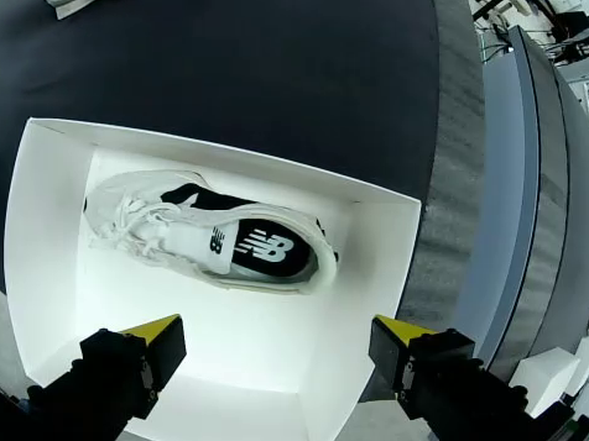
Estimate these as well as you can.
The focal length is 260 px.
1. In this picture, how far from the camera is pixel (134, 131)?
Approximately 159 millimeters.
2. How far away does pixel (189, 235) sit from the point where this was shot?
220 millimeters, roughly.
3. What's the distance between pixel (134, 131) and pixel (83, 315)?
Around 319 millimeters, point to point.
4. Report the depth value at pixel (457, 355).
About 63 millimeters.
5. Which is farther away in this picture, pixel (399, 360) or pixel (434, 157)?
Pixel (434, 157) is deeper.
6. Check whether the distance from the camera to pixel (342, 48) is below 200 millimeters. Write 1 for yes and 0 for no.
0
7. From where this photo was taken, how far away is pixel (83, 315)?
Its depth is about 283 millimeters.
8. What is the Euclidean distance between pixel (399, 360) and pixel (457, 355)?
approx 22 millimeters
